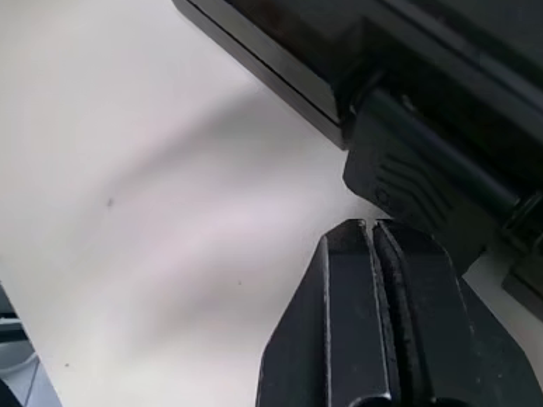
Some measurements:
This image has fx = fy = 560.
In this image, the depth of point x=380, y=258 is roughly 8.3 centimeters.
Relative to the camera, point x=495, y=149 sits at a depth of 7.6 centimeters.
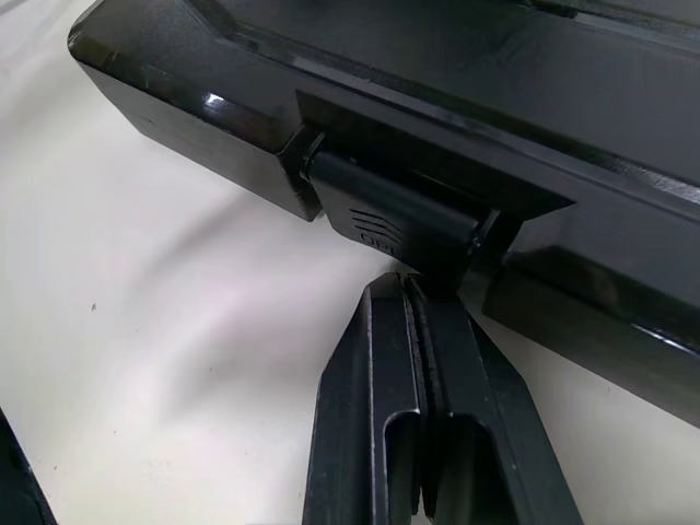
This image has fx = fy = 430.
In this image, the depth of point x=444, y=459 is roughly 5.9 centimeters.
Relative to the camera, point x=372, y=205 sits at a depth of 7.2 centimeters.
